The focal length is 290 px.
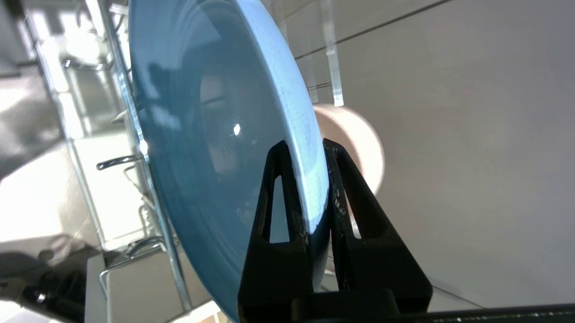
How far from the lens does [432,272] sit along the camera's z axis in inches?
13.07

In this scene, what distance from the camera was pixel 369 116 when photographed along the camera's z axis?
349mm

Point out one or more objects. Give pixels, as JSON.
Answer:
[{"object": "pull-out dish rack", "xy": [148, 188]}, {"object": "cream bowl", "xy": [359, 148]}, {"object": "light-blue plate", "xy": [211, 125]}]
